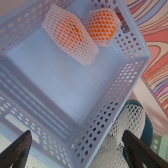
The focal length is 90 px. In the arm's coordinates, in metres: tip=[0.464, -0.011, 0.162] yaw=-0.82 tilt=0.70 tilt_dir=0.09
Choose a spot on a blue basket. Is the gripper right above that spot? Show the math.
Blue basket: at (58, 80)
Going straight down, the gripper lands at: (49, 109)
Offset right in the picture: about 0.020 m
Offset up in the picture: about 0.064 m
Picture right, in the arm's axes = (cos(yaw), sin(yaw)) = (cos(-0.82), sin(-0.82)) = (0.682, -0.731)
Picture up, in the arm's axes = (-sin(yaw), cos(yaw)) = (0.731, 0.682)
Move = offset right * picture right + offset up * picture up = 0.020 * (0.682, -0.731) + 0.064 * (0.731, 0.682) = (0.060, 0.029) m
Target = tip + move = (0.464, -0.011) + (0.060, 0.029) = (0.524, 0.018) m
Length of the move = sqrt(0.060^2 + 0.029^2) = 0.067 m
Lined up (within 0.02 m)? 0.067 >= 0.02, so no
